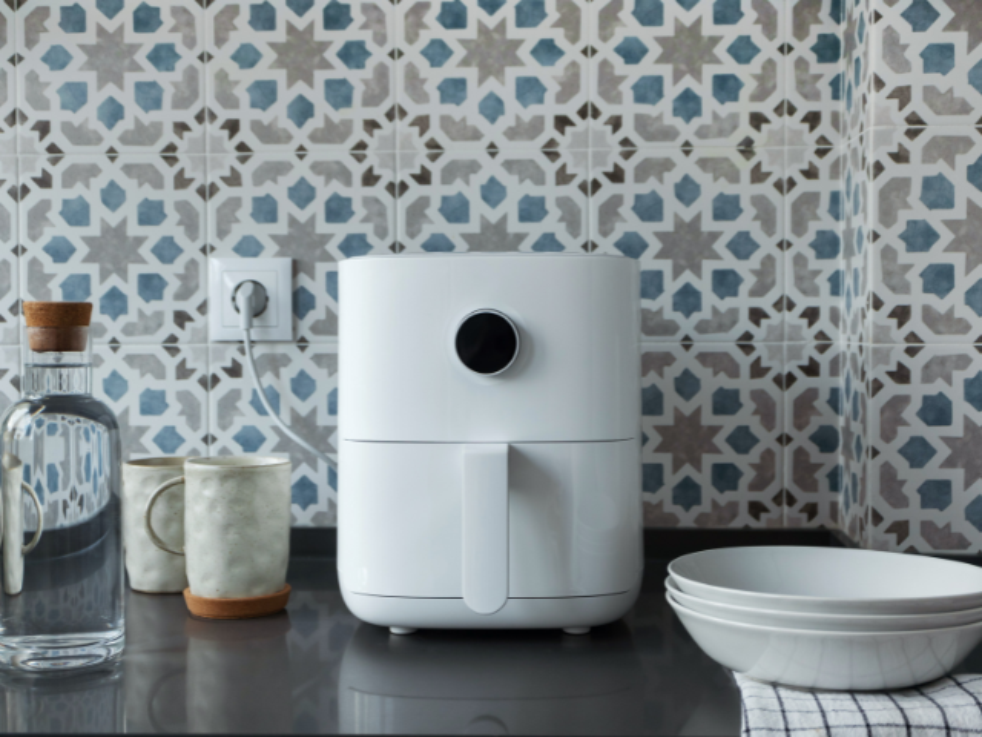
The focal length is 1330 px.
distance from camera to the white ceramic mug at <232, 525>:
1101mm
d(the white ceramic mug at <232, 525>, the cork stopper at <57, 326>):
223mm
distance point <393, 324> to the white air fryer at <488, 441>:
117mm
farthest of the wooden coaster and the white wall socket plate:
The white wall socket plate
